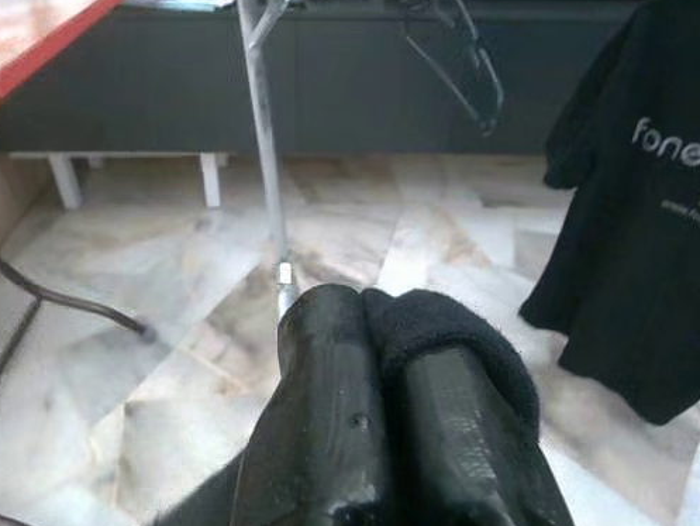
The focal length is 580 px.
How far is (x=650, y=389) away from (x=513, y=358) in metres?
1.066

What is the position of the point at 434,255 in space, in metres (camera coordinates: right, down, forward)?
(0.218, -0.016, 1.517)

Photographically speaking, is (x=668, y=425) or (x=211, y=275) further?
(x=211, y=275)

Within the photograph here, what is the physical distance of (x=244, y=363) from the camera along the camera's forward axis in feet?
3.873

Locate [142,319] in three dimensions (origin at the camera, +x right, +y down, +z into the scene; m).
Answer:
(-0.469, 0.129, 1.274)

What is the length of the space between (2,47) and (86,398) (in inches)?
32.19

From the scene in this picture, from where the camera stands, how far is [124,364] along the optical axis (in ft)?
3.807

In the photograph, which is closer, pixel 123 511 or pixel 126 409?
pixel 123 511

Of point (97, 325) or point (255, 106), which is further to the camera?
point (97, 325)

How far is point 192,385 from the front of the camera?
1.128 meters

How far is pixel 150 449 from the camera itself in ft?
3.306

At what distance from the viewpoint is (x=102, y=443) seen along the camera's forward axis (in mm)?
1010

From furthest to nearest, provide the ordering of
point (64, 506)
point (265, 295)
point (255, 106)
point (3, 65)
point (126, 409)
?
point (265, 295) > point (126, 409) > point (64, 506) > point (255, 106) > point (3, 65)

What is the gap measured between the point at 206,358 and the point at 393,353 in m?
1.167

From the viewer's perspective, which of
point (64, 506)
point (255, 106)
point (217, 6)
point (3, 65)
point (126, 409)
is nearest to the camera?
point (3, 65)

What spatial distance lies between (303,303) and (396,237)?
1.493m

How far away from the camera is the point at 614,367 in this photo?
1.030 m

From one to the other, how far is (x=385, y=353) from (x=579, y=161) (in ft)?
2.992

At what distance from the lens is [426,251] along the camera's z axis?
1527mm

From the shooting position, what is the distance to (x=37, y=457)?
98.0 centimetres

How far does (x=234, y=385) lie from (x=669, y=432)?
831 mm

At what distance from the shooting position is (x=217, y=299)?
134.0 cm

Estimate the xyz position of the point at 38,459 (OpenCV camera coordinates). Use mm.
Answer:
(-549, 346, 980)
